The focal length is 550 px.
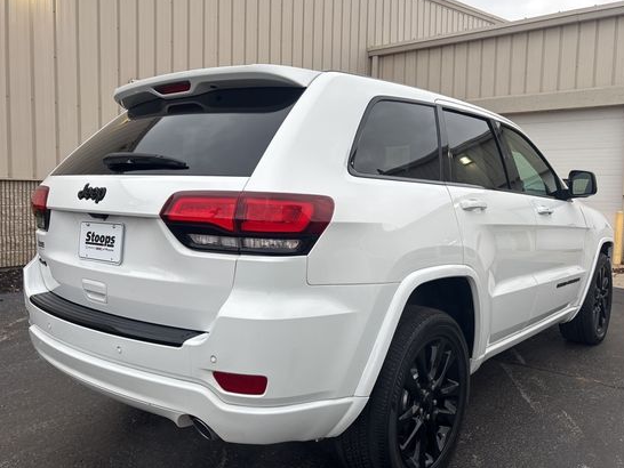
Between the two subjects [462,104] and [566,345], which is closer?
[462,104]

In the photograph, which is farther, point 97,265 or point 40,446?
point 40,446

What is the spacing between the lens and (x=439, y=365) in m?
2.52

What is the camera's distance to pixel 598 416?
126 inches

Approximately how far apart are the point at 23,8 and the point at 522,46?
27.4ft

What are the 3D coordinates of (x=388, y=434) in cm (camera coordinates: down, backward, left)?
(79, -215, -30)

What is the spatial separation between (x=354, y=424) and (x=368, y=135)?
1185mm

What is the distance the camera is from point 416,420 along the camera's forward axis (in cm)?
237

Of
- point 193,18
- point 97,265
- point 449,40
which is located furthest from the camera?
point 449,40

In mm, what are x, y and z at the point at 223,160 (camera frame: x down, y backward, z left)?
(-271, -2016, 325)

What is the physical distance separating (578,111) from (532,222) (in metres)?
7.70

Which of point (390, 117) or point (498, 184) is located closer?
point (390, 117)

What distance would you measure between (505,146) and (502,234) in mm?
733

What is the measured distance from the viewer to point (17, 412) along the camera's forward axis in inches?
129

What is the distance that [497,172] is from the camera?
3157 mm

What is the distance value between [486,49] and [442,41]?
0.98 m

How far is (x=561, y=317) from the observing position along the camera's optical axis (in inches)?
153

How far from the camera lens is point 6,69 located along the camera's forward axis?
734cm

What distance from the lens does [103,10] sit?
26.6ft

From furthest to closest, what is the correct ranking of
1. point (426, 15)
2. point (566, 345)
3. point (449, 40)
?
point (426, 15)
point (449, 40)
point (566, 345)

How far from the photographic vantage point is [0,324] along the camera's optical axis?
5228mm

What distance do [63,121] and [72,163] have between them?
19.4ft

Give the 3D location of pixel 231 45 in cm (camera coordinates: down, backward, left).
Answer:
(-332, -962, 141)
